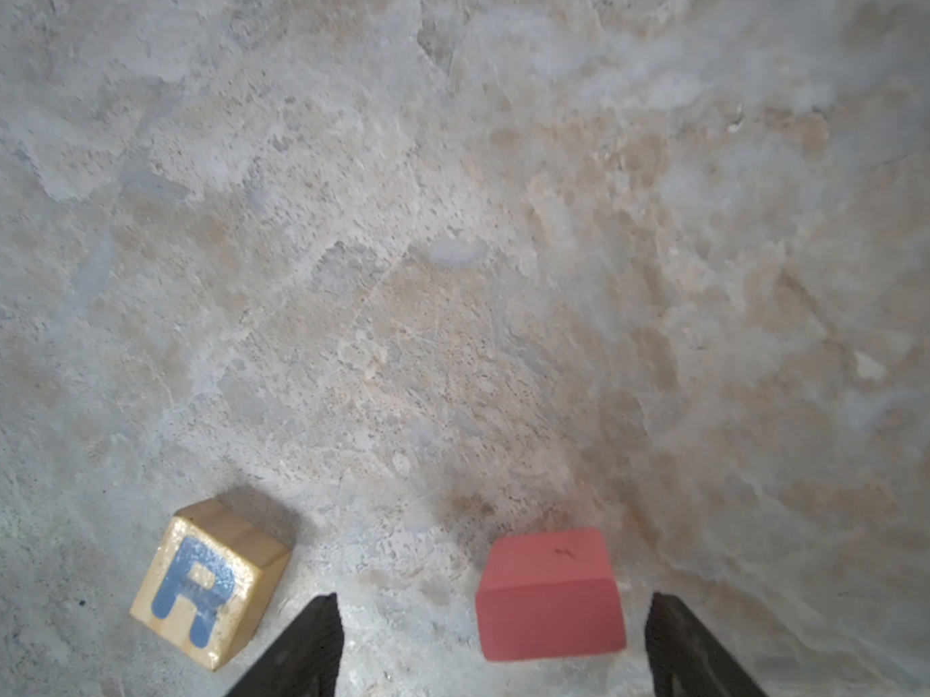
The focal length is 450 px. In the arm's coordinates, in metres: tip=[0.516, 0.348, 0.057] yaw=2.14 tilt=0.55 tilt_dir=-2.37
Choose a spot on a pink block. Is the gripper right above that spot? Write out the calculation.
Pink block: pixel (549, 594)
Where the gripper would land: (486, 618)
Gap right in the image ≈ 0.013 m
Gap up in the image ≈ 0.005 m
Image right, in the arm's axes = (cos(yaw), sin(yaw)) = (cos(2.14), sin(2.14)) = (-0.539, 0.842)
Image up, in the arm's axes = (-sin(yaw), cos(yaw)) = (-0.842, -0.539)
Move = gap right * image right + gap up * image up = 0.013 * (-0.539, 0.842) + 0.005 * (-0.842, -0.539) = (-0.011, 0.008) m
Target = tip + move = (0.516, 0.348) + (-0.011, 0.008) = (0.505, 0.356) m
Length of the move = sqrt((-0.011)^2 + 0.008^2) = 0.014 m
Lined up (within 0.02 m)? 0.014 < 0.02, so yes
